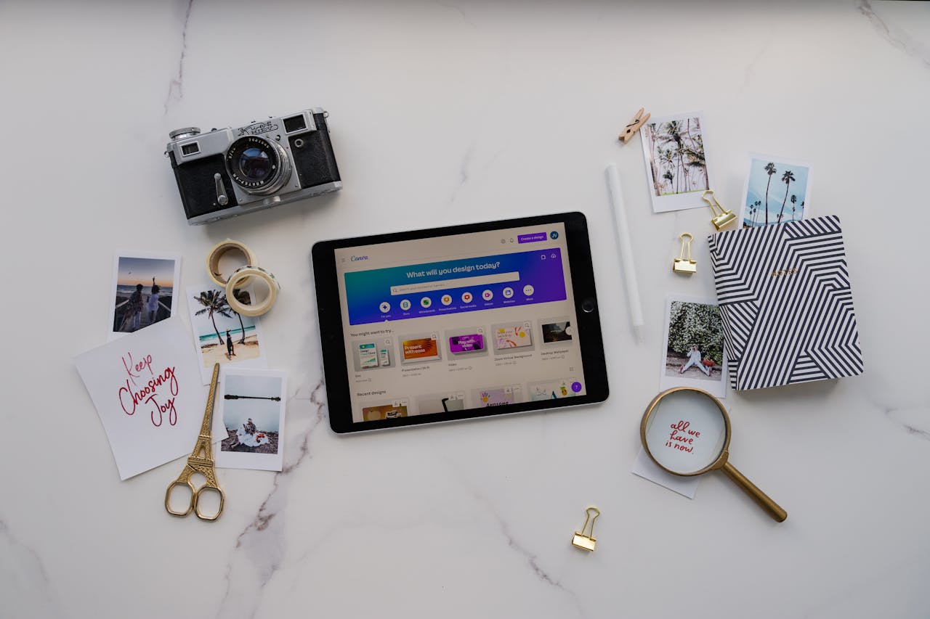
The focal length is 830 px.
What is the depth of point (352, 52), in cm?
76.5
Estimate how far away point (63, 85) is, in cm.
76.4
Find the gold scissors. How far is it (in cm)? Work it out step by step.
Pixel: (200, 464)
Opposite edges: (187, 514), (216, 363)
Size in the image = sqrt((216 - 187)^2 + (514 - 363)^2) = 154 px
Physical size ≈ 13.7 cm
Depth = focal length * physical size / size in the image = 830 * 13.7 / 154 = 73.8 cm
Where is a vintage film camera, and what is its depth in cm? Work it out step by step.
Pixel: (253, 165)
Opposite edges: (176, 181), (331, 151)
Size in the image = sqrt((331 - 176)^2 + (181 - 151)^2) = 158 px
Physical size ≈ 13.8 cm
Depth = focal length * physical size / size in the image = 830 * 13.8 / 158 = 72.5 cm
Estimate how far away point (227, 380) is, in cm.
75.1
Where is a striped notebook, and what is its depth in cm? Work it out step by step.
Pixel: (786, 303)
Opposite edges: (771, 225), (801, 381)
Size in the image = sqrt((801 - 771)^2 + (381 - 225)^2) = 159 px
Physical size ≈ 14.1 cm
Depth = focal length * physical size / size in the image = 830 * 14.1 / 159 = 73.6 cm
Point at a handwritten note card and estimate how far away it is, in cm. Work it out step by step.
Pixel: (147, 396)
Opposite edges: (139, 331), (156, 465)
Size in the image = sqrt((156 - 139)^2 + (465 - 331)^2) = 135 px
Physical size ≈ 12.2 cm
Depth = focal length * physical size / size in the image = 830 * 12.2 / 135 = 75.0 cm
